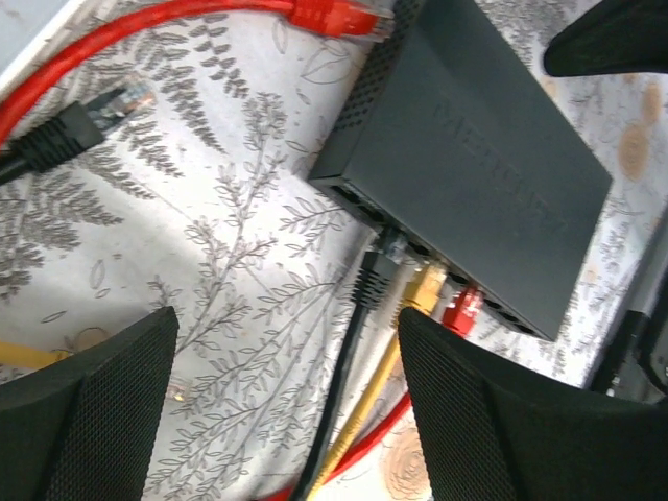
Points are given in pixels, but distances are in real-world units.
Input: How much is the distance from the spot at (108, 32) to the spot at (91, 414)?
Output: 11.1cm
Input: What is the direct line distance between the spot at (558, 221) and the spot at (50, 200)?
Output: 22.5cm
Input: I'd like the distance from the camera to the spot at (50, 200).
Output: 12.8cm
